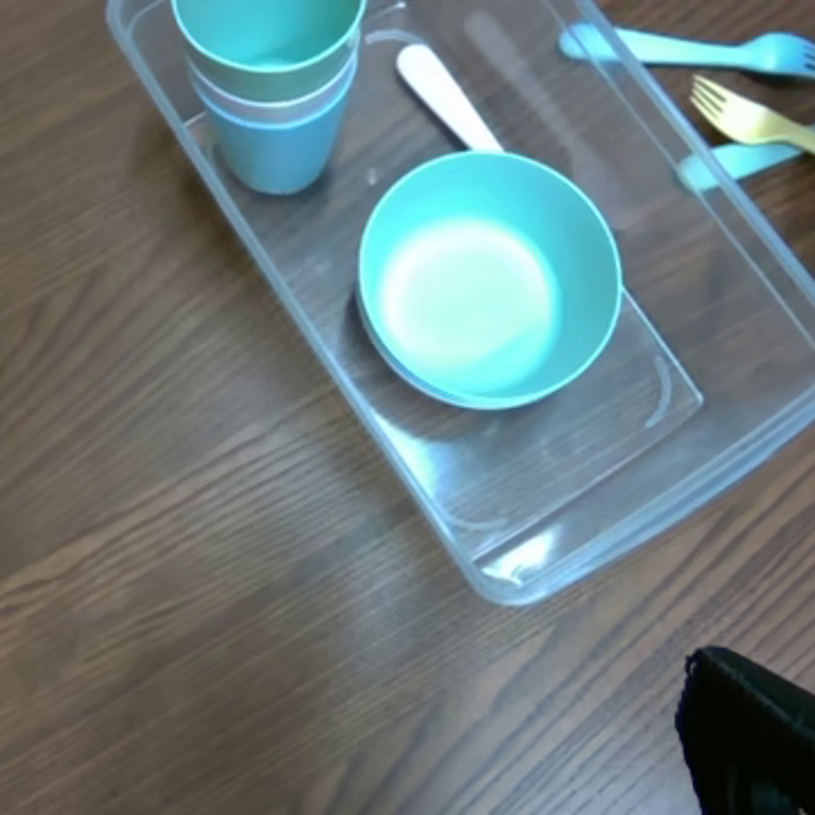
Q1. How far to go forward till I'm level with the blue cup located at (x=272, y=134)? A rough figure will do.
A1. That'd be 27 cm.

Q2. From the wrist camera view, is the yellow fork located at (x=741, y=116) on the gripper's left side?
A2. No

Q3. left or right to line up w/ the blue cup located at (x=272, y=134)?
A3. Left!

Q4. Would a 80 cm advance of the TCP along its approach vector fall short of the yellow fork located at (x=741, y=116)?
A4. No

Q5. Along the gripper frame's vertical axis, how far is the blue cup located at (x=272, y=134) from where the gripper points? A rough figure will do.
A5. You'd move 4 cm up.

